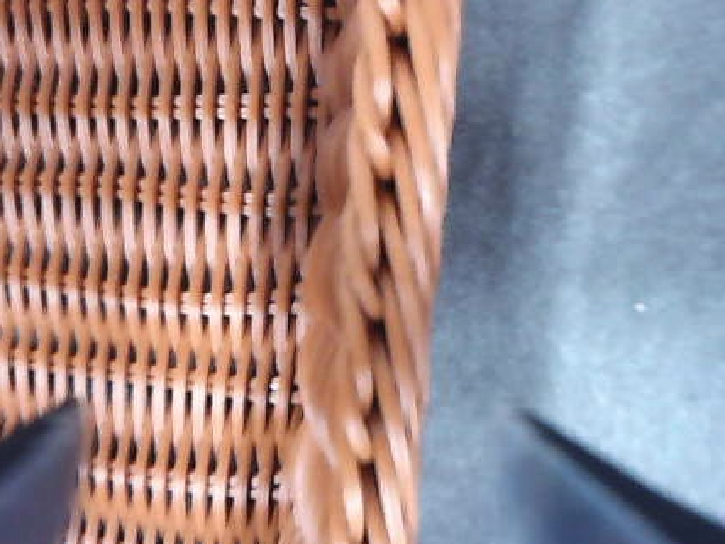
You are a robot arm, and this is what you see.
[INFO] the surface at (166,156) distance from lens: 18.1 cm
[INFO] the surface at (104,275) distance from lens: 19.0 cm
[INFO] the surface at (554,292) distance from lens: 17.3 cm
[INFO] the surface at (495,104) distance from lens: 17.1 cm
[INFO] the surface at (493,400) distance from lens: 17.9 cm
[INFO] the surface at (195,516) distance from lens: 18.9 cm
